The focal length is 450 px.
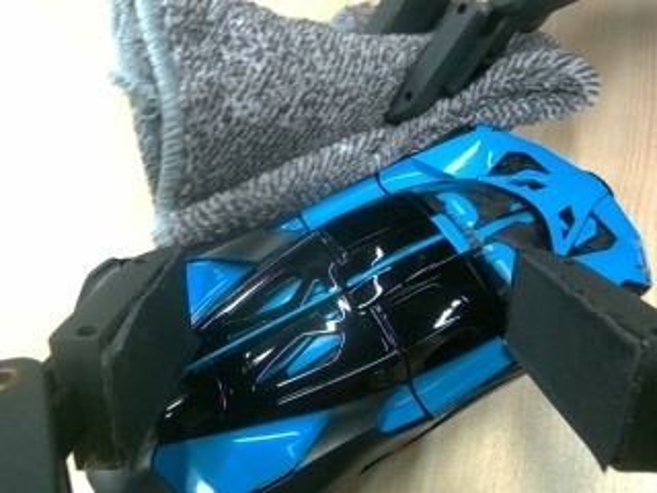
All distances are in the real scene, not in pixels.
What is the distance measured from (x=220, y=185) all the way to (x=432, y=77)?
0.07 metres

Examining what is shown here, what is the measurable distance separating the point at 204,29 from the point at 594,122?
0.15m

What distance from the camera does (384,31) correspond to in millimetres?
146

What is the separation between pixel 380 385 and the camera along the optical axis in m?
0.09

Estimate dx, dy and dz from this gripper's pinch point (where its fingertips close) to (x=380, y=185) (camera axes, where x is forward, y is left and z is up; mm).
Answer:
(1, -10, 23)

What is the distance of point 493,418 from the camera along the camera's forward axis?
4.73 inches

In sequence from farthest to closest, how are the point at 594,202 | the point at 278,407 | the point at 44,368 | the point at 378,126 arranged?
the point at 378,126
the point at 594,202
the point at 278,407
the point at 44,368

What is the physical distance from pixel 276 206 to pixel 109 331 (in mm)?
68

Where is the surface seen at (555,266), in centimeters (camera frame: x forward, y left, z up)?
(8.1, -4.0, -0.3)

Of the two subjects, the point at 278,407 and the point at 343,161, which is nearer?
the point at 278,407

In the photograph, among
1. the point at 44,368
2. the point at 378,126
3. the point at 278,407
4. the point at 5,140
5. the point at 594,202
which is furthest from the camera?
the point at 5,140

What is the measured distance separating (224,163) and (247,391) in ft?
0.20

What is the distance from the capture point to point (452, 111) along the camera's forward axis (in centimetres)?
14.2

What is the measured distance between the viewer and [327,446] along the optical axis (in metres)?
0.08

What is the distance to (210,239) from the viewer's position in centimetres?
11.3

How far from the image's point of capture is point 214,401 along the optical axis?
0.274 feet

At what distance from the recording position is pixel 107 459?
6.3 cm

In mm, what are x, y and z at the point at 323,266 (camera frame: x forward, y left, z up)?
(94, 1, -4)

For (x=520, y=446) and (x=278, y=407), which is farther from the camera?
(x=520, y=446)

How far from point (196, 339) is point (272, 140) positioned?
60 millimetres

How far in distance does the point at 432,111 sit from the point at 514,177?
0.04m

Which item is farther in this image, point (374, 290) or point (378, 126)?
point (378, 126)

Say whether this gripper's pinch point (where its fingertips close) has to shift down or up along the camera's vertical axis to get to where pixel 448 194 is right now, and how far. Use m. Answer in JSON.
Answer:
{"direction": "up", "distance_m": 0.020}

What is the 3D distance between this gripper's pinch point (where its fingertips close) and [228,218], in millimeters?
34

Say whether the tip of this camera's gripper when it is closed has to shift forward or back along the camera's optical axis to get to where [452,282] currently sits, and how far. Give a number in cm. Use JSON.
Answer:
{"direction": "back", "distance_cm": 2.1}

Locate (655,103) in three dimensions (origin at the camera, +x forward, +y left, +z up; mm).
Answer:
(179, -127, 56)

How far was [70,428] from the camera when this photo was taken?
0.06 metres
